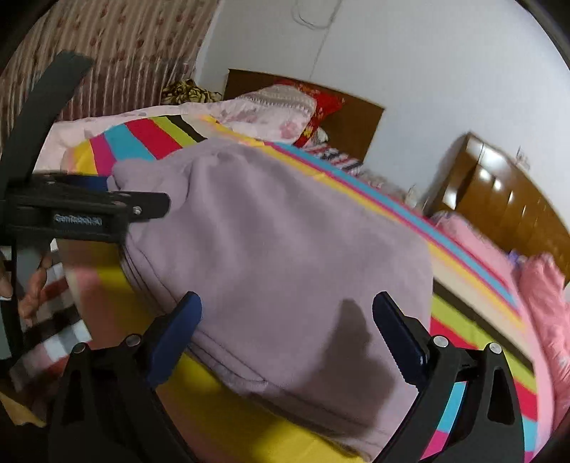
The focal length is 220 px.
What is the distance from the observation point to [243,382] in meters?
0.09

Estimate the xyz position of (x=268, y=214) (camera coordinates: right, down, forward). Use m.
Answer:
(-0.013, -0.017, 0.166)

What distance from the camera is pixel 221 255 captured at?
0.13m

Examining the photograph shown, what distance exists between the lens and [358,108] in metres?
1.29

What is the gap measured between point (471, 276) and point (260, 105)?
1.40 m

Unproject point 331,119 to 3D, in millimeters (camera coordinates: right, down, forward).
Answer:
(333, -856, 1420)

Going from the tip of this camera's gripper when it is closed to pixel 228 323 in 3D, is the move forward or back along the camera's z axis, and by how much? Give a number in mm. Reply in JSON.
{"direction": "back", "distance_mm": 25}

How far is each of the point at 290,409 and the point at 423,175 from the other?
1.62 meters

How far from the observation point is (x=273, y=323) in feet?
0.36

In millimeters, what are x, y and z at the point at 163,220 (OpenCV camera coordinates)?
(-91, -12, 145)

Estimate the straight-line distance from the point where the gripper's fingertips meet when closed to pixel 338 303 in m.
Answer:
0.03

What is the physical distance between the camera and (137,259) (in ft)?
0.38

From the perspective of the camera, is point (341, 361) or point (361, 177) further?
point (361, 177)

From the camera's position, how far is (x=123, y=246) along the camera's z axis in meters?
0.12

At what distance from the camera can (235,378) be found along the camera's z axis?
8.7 centimetres

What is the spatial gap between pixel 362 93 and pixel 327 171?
1245 millimetres

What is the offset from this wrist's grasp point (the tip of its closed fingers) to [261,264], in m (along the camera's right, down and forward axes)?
(-0.016, -0.019, 0.007)

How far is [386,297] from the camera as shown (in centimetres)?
9.7

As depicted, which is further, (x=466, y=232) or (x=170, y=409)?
(x=466, y=232)

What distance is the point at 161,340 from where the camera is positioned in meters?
0.06

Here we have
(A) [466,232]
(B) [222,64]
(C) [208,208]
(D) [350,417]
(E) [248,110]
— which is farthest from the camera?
(B) [222,64]

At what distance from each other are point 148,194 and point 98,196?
1.79 inches

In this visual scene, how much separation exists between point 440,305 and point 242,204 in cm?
26.1

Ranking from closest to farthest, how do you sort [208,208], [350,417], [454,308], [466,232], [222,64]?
1. [350,417]
2. [208,208]
3. [454,308]
4. [466,232]
5. [222,64]

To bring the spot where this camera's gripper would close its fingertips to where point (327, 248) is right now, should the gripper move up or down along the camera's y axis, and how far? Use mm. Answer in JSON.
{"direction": "up", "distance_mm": 28}

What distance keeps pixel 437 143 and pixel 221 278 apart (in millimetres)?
1610

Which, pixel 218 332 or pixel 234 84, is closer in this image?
pixel 218 332
